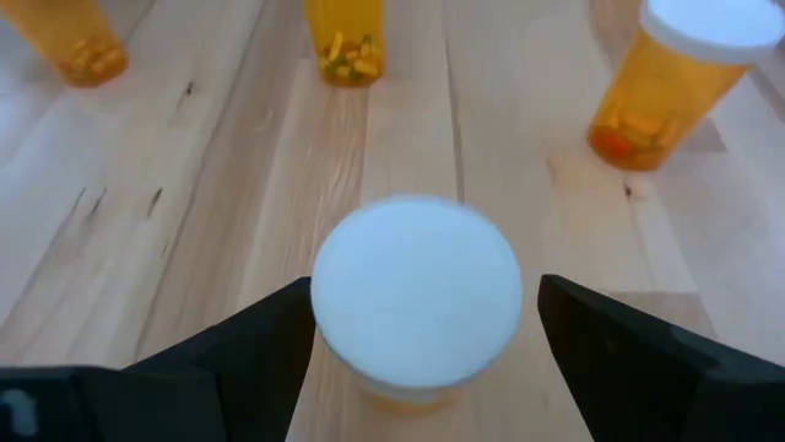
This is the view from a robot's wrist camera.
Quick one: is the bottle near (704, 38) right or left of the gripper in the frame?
right
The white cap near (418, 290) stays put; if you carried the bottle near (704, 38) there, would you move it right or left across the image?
left
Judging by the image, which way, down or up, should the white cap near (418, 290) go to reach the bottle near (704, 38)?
up
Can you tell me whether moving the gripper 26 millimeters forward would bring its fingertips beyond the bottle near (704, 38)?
no
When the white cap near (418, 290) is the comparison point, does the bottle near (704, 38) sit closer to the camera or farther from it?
farther
